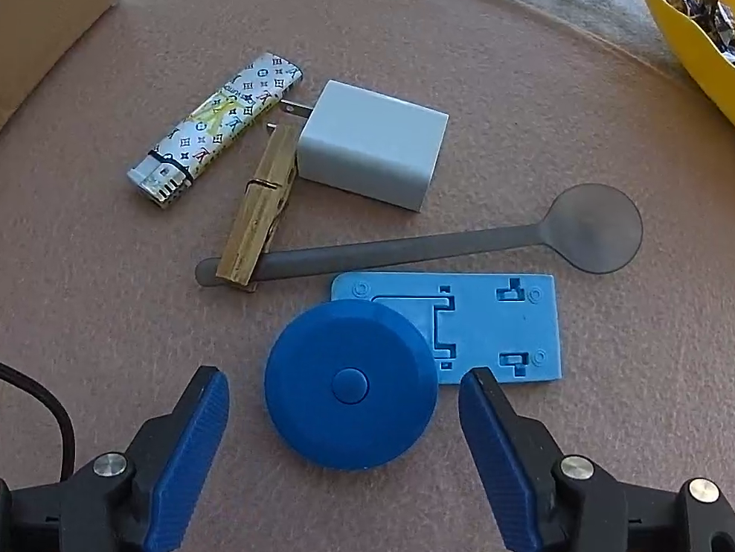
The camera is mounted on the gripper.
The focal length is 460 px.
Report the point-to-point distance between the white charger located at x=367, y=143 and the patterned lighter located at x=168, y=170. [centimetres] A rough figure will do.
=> 7cm
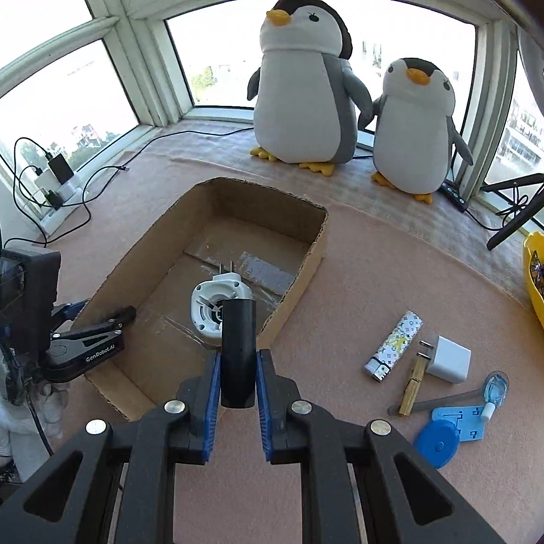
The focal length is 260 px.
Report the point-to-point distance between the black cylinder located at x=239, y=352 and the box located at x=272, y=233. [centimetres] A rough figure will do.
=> 22cm
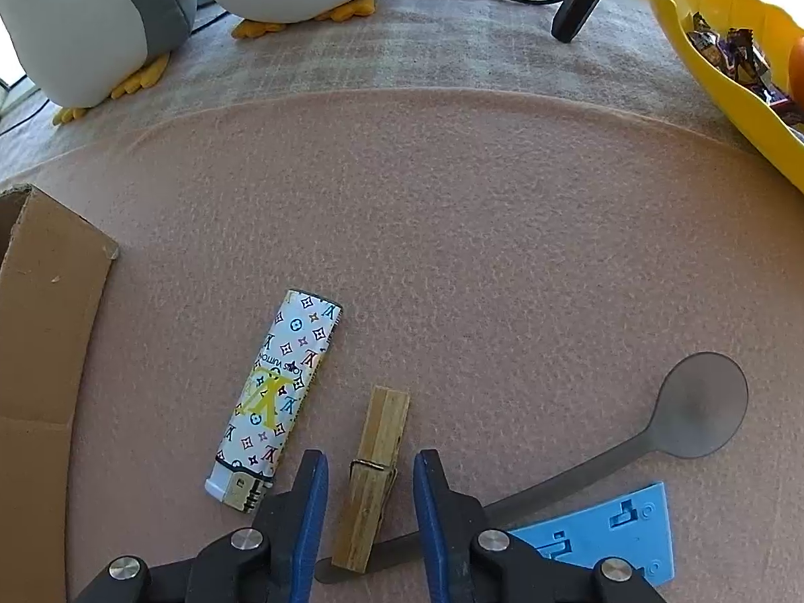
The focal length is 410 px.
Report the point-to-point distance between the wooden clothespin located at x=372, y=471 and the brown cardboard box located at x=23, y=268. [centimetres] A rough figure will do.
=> 17cm
